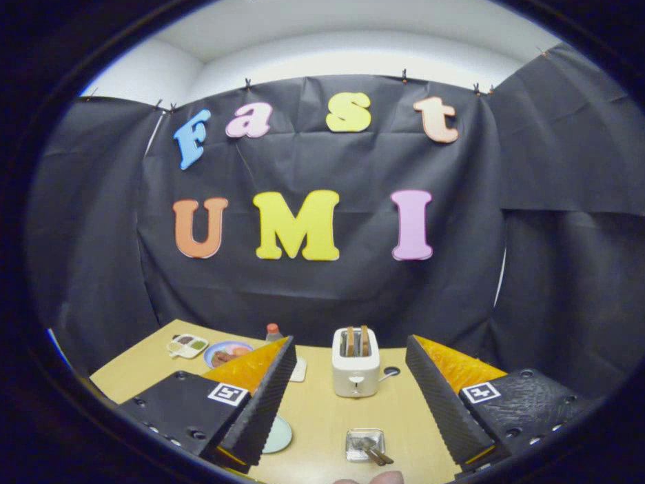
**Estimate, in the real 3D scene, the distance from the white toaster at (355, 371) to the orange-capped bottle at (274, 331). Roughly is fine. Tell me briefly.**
My estimate is 25 cm.

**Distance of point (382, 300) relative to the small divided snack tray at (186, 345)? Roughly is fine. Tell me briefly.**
Somewhere around 85 cm.

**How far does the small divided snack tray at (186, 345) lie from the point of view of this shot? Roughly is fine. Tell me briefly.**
I'd say 66 cm.

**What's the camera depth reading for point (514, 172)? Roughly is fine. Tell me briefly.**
60 cm or so.

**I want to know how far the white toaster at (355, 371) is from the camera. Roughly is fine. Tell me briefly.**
Approximately 44 cm.

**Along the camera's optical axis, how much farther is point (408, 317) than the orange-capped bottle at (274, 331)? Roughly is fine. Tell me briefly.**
The gap is 28 cm.

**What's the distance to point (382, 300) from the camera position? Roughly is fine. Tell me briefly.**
I'd estimate 85 cm.

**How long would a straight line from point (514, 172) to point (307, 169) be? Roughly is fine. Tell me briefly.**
Roughly 87 cm in a straight line.

